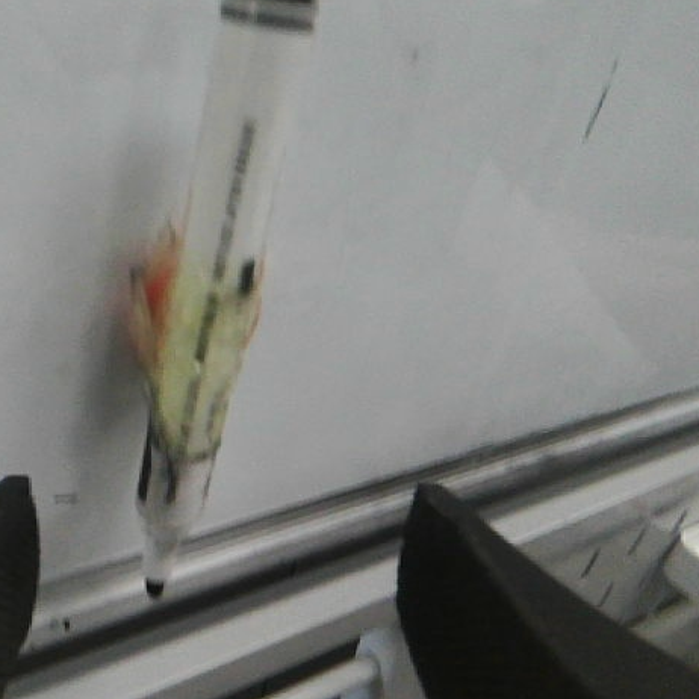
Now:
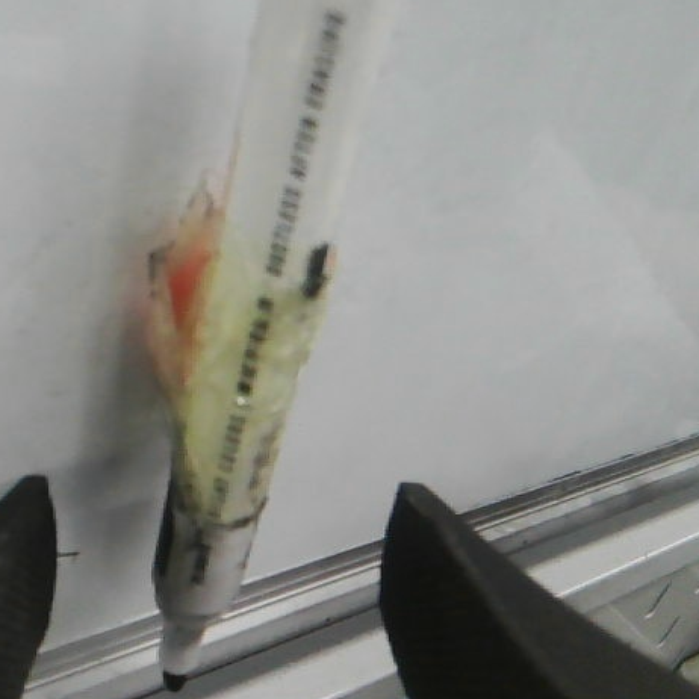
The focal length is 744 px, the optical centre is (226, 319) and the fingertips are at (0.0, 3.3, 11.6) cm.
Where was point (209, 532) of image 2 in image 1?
[178, 465]
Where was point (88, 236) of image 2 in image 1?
[86, 260]
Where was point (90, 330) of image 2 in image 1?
[87, 325]
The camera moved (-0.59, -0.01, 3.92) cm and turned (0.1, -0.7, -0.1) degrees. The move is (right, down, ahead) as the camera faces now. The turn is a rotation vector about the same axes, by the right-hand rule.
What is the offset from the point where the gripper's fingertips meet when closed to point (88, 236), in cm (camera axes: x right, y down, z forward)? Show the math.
In image 1: (86, 260)
Lens distortion: small
Without the rotation = (86, 260) rotated by (-0.1, 0.7, 0.1) degrees = (96, 261)
Shift in y = 261 - 236 = 25 px
Pixels from centre = 261 - 319 = -58 px
Depth = (focal length * move down - pixels from centre * move ahead) / shift = (744 * (-0.01) - (-58) * 3.92) / 25 = (-7.44 - (-227.36)) / 25 = 219.92 / 25 = 8.8 cm
Right of the camera = (x - centre x) * depth / focal length = (88 - 226) * 8.8 / 744 = -1.6 cm
Down from the camera = (y - centre y) * depth / focal length = (236 - 319) * 8.8 / 744 = -1.0 cm
From the fingertips = (right, down, depth) - fingertips = (-1.6, -1.0, 8.8) - (0.0, 3.3, 11.6) = (-1.6, -4.3, -2.8) cm
If I closed now, would that point be between the fingertips? no
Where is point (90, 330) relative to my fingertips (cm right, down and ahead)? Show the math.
In image 1: (87, 325)
Lens distortion: small
Without the rotation = (87, 325) rotated by (-0.1, 0.7, 0.1) degrees = (96, 326)
Shift in x = 96 - 90 = 6 px, too small to triangulate
Depth by eye: about 10.4 cm
Right of the camera = (x - centre x) * depth / focal length = (90 - 226) * 10.4 / 744 = -1.9 cm
Down from the camera = (y - centre y) * depth / focal length = (330 - 319) * 10.4 / 744 = 0.2 cm
From the fingertips = (right, down, depth) - fingertips = (-1.9, 0.2, 10.4) - (0.0, 3.3, 11.6) = (-1.9, -3.1, -1.2) cm
If I closed now, would that point be between the fingertips? no
